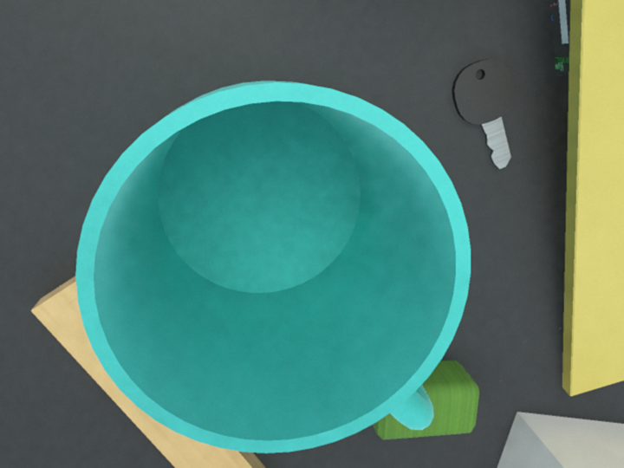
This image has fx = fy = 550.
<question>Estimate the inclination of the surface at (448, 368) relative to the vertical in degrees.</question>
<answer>0 degrees</answer>
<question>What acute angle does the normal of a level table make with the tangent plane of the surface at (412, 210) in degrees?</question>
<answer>1 degree</answer>
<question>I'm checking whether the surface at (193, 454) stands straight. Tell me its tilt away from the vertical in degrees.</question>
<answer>90 degrees</answer>
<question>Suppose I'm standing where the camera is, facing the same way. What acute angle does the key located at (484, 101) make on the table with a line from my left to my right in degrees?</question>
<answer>70 degrees</answer>
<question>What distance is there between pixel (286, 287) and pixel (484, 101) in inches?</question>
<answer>4 in</answer>
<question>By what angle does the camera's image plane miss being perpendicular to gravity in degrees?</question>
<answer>19 degrees</answer>
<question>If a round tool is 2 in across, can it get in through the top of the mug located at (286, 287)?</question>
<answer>yes</answer>
